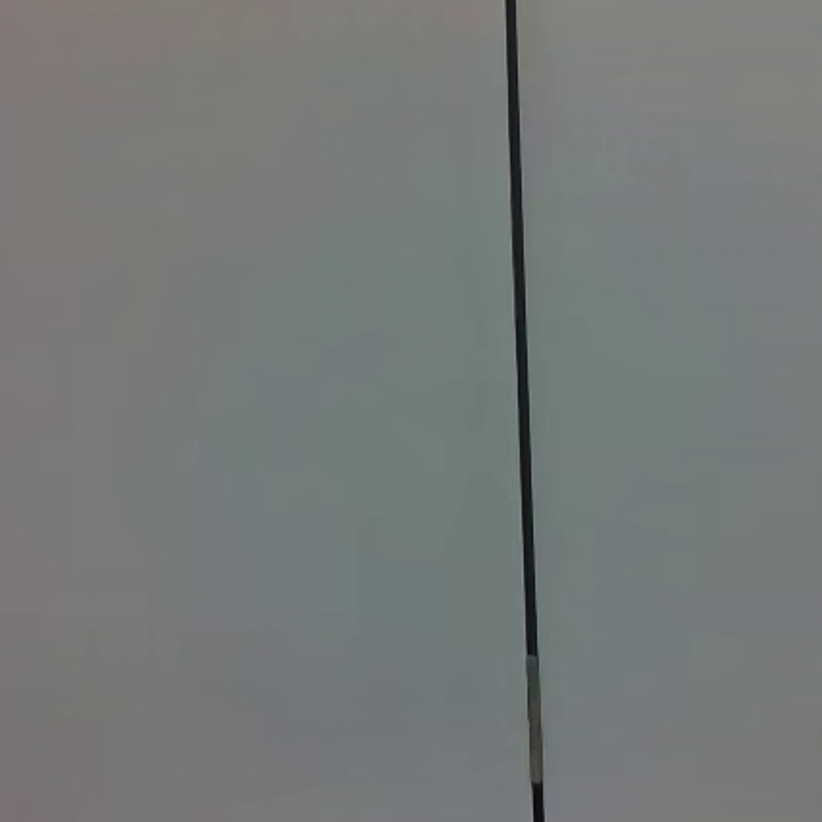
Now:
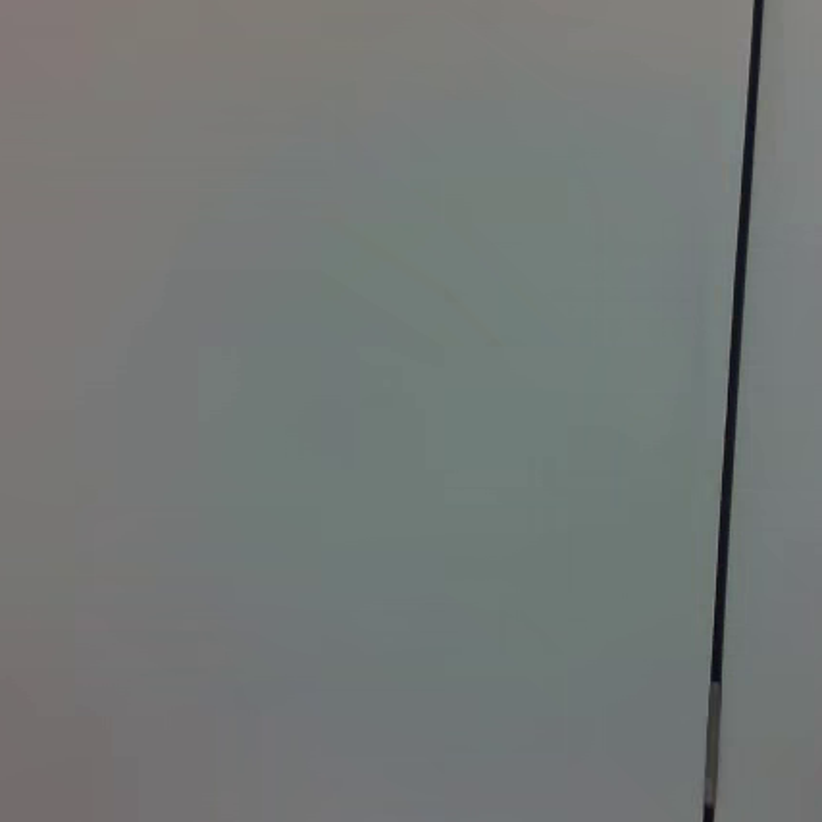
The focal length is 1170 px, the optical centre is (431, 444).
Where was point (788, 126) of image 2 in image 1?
[548, 71]
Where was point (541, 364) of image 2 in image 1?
[320, 345]
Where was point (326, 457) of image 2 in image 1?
[98, 467]
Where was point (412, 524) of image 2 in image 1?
[200, 529]
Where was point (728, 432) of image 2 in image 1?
[519, 397]
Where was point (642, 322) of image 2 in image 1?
[420, 291]
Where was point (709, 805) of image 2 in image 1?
[537, 783]
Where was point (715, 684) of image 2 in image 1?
[531, 657]
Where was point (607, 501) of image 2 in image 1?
[403, 483]
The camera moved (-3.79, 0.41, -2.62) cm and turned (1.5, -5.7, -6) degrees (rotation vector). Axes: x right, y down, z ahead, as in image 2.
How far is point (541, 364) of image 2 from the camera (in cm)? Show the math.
In image 1: (320, 345)
Lens distortion: small
With the camera's turn undone = (320, 345) rotated by (-1.5, 5.7, 6) degrees = (446, 371)
Disparity in x = 446 - 541 = -95 px
Pixels from centre = 446 - 431 = 15 px
Depth = (focal length * move right - pixels from centre * move ahead) / disparity = (1170 * (-3.79) - 15 * (-2.62)) / (-95) = (-4434.3 - (-39.3)) / (-95) = -4395 / (-95) = 46.3 cm
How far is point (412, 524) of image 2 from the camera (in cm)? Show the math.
In image 1: (200, 529)
Lens distortion: small
With the camera's turn undone = (200, 529) rotated by (-1.5, 5.7, 6) degrees = (309, 540)
Disparity in x = 309 - 412 = -103 px
Pixels from centre = 309 - 431 = -122 px
Depth = (focal length * move right - pixels from centre * move ahead) / disparity = (1170 * (-3.79) - (-122) * (-2.62)) / (-103) = (-4434.3 - 319.64) / (-103) = -4753.94 / (-103) = 46.2 cm
